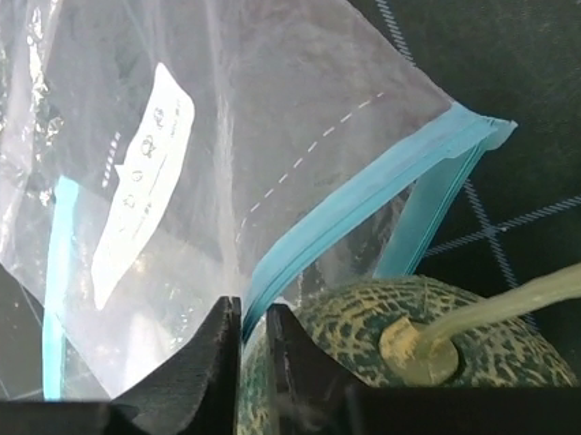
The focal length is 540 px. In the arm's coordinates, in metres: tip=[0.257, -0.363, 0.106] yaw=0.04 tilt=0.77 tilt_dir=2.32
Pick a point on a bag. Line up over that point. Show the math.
Bag: at (201, 116)
Spot straight below the gripper: (369, 234)
Gap right in the picture ~ -0.088 m
Gap up in the picture ~ 0.044 m
Picture right, in the arm's axes = (cos(yaw), sin(yaw)) = (cos(0.04), sin(0.04)) = (0.999, 0.040)
Picture up, in the arm's axes = (-sin(yaw), cos(yaw)) = (-0.040, 0.999)
Move = gap right * picture right + gap up * picture up = -0.088 * (0.999, 0.040) + 0.044 * (-0.040, 0.999) = (-0.090, 0.040) m
Target = tip + move = (0.257, -0.363) + (-0.090, 0.040) = (0.167, -0.323) m
Length of the move = sqrt((-0.090)**2 + 0.040**2) = 0.098 m
Lined up to begin with (within 0.02 m)? 0.098 >= 0.02, so no
